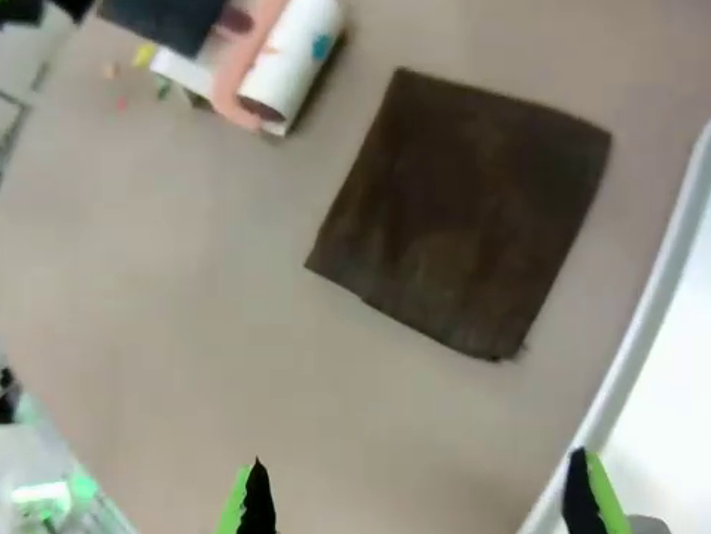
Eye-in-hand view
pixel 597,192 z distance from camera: 30.4 centimeters
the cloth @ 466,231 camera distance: 32.6 centimeters
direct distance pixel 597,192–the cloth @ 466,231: 8.5 centimeters
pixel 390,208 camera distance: 35.2 centimeters
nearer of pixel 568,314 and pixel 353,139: pixel 568,314
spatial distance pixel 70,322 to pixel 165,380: 15.9 centimeters
